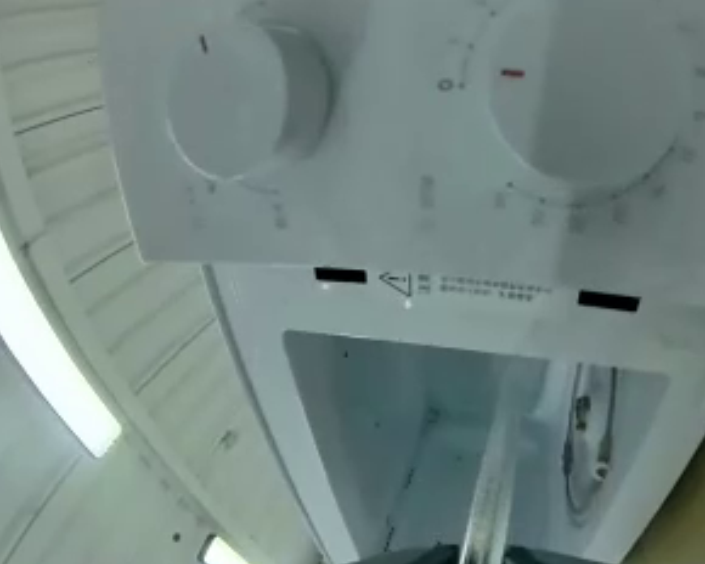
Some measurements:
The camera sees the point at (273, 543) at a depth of 3.29 m.
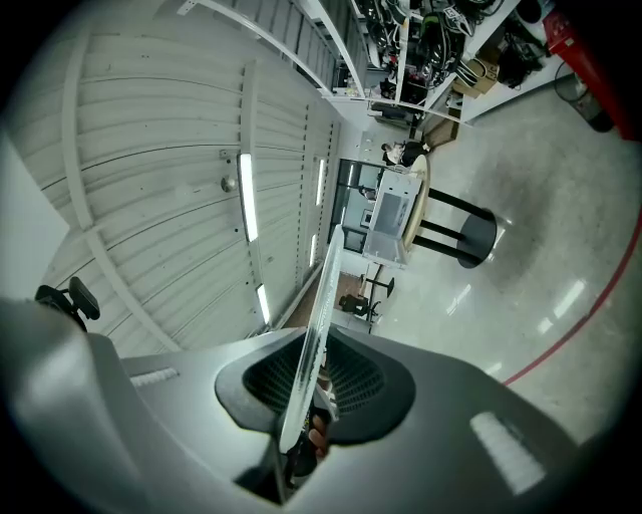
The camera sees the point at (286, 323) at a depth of 4.73 m.
